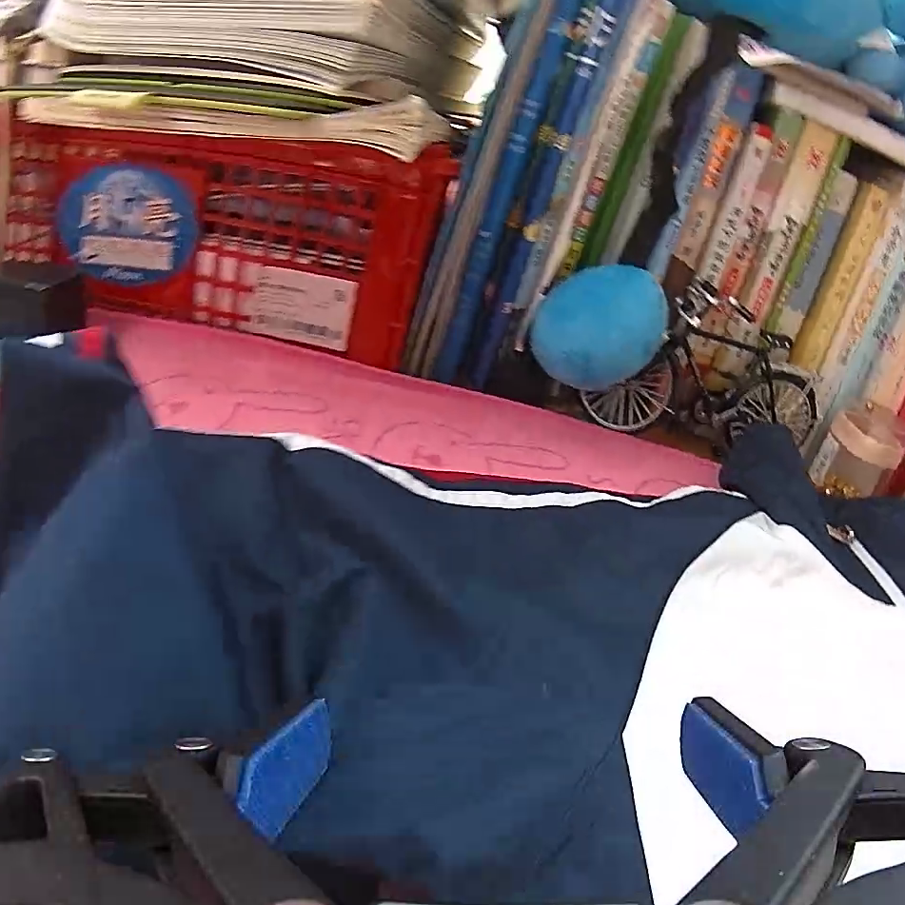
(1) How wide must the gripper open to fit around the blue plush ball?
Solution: about 7.9 cm
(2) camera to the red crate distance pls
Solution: about 34.9 cm
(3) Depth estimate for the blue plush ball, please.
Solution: about 36.1 cm
